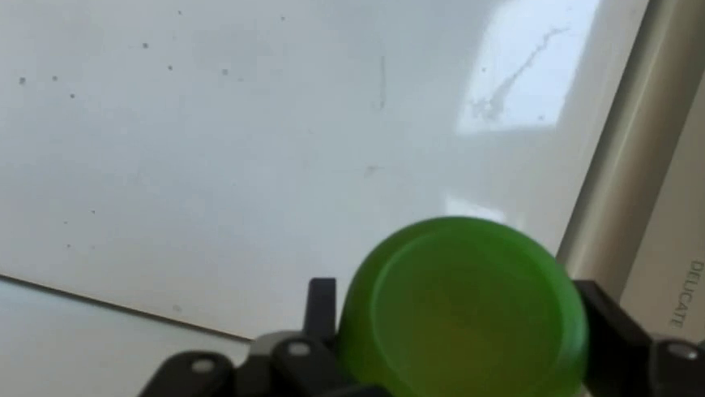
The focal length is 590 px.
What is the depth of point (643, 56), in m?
0.311
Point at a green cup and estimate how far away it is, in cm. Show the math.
Location: (462, 330)
Endpoints: (362, 264), (576, 392)
Size in the image = √((576 - 362)² + (392 - 264)²) = 249 px
Physical size ≈ 5.7 cm
Depth = focal length × physical size / size in the image = 590 × 5.7 / 249 = 13.5 cm
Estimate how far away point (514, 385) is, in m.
0.132
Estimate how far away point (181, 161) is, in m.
0.285
